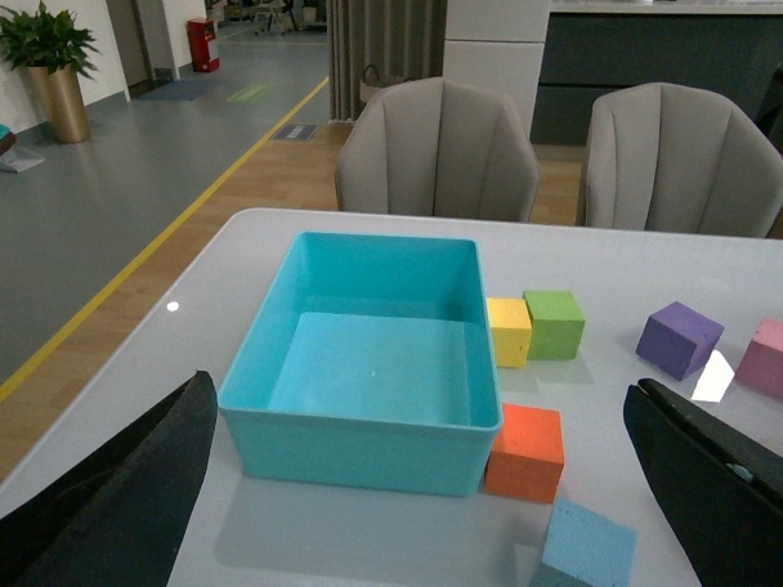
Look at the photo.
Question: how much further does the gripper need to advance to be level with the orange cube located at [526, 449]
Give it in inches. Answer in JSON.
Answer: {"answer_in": 8.8}

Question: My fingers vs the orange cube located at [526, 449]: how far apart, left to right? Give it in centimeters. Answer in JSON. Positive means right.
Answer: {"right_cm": 12.1}

